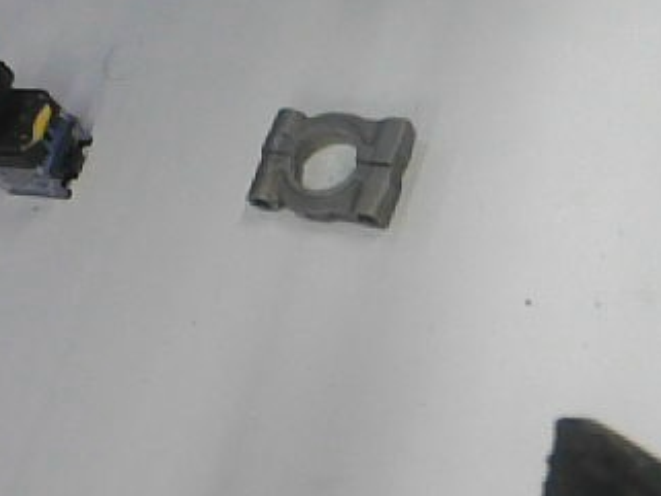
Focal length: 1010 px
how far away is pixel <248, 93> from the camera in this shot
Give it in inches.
15.5
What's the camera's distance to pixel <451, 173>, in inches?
13.7
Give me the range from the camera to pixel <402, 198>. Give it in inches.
13.7
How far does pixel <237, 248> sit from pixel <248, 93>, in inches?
2.7
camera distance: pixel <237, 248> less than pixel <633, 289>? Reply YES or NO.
NO
